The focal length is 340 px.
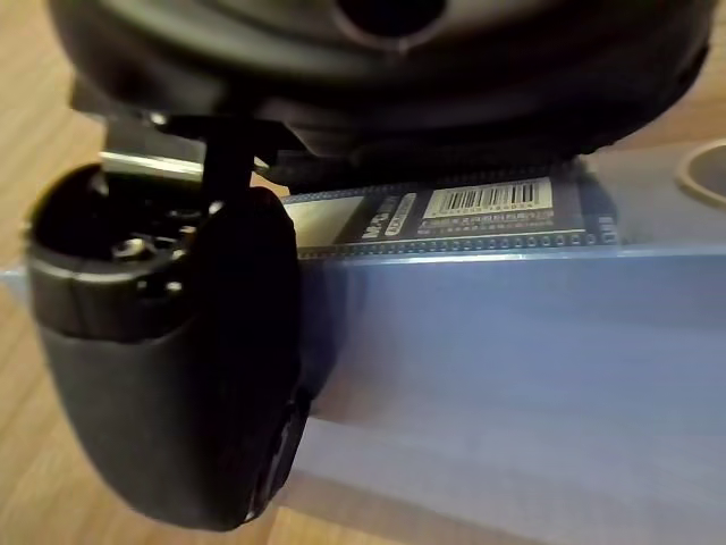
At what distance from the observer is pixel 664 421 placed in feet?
0.220

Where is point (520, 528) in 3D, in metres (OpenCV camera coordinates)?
(0.043, 0.072, 0.099)

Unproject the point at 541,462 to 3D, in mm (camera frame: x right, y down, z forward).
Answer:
(41, 44, 82)

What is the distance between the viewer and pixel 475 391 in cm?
7.2

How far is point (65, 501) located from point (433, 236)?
203 mm

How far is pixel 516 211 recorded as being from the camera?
66mm

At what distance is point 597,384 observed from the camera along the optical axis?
6.5 centimetres

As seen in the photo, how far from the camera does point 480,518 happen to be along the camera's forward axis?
0.101 m

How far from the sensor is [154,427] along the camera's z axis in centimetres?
4.8

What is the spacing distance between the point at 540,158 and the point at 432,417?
6.3 cm

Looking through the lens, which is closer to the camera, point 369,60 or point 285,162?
point 369,60

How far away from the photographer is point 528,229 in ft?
0.196

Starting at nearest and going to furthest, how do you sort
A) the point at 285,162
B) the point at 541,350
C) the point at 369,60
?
the point at 369,60 → the point at 541,350 → the point at 285,162

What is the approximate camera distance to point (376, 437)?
89 mm

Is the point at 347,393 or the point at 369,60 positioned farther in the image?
the point at 347,393

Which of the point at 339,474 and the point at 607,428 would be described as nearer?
the point at 607,428

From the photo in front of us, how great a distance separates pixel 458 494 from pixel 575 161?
0.092 meters

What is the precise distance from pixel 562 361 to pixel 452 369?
20 mm

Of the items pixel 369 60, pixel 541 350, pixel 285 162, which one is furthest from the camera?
pixel 285 162

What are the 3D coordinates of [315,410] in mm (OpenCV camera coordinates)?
(-14, 33, 87)

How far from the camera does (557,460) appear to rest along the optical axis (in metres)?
0.080

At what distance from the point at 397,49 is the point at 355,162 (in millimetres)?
48

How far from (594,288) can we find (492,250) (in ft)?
0.055
